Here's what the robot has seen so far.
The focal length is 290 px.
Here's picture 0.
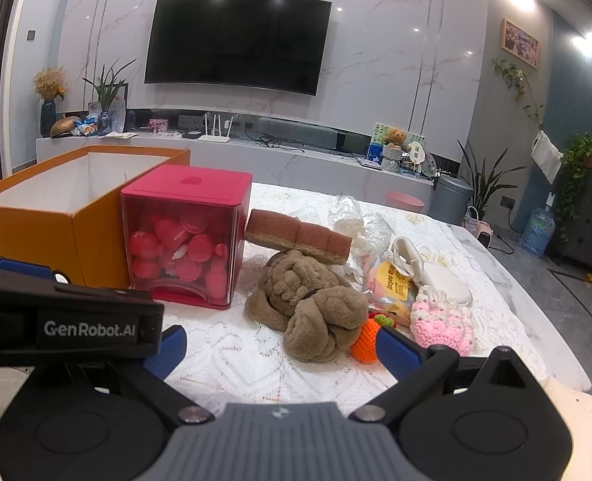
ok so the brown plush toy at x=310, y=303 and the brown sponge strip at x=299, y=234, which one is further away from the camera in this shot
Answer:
The brown sponge strip.
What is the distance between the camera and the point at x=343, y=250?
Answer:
0.340 m.
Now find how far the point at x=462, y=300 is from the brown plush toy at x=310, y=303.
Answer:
0.259 m.
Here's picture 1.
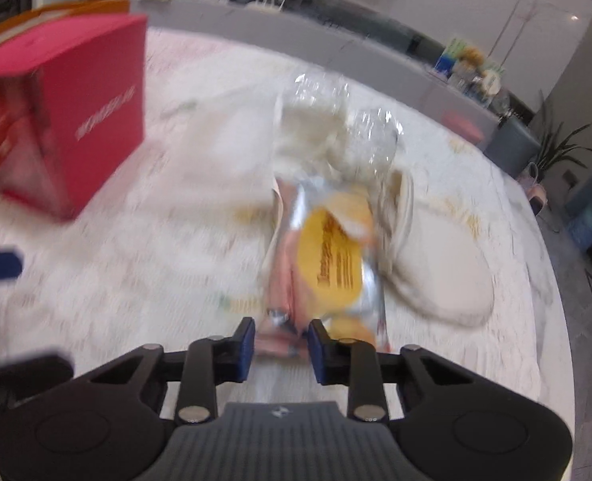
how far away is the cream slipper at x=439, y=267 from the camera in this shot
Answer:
0.230 m.
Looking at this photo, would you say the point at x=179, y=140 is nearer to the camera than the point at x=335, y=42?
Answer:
Yes.
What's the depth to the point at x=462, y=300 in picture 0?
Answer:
0.384 m.
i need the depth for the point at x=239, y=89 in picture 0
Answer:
1.811 m.
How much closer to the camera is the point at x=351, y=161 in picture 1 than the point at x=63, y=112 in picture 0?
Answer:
1.593 m.
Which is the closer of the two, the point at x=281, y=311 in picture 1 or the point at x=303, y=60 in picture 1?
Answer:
The point at x=281, y=311 in picture 1.
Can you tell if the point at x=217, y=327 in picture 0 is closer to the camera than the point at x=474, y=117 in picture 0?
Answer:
Yes.
